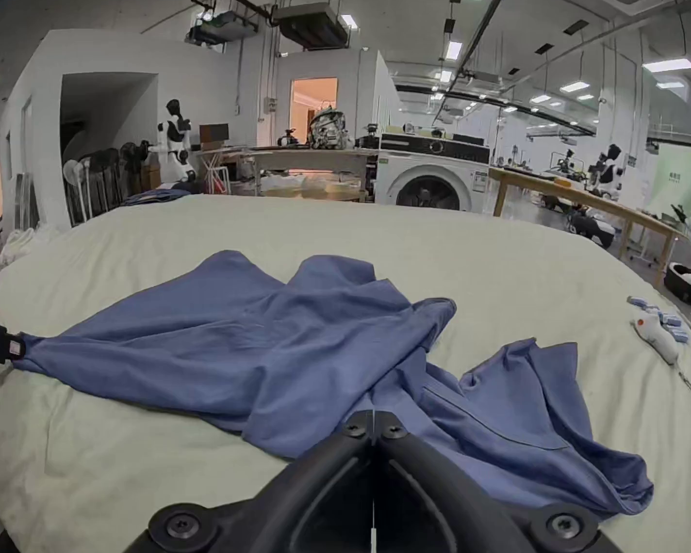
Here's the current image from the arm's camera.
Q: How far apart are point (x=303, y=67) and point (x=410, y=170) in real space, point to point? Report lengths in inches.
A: 233.5 in.
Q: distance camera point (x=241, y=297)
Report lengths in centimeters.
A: 37.2 cm.
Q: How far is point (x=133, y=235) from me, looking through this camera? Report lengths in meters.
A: 0.618 m.
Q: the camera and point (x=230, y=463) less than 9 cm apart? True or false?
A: False.
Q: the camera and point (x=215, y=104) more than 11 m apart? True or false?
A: False.
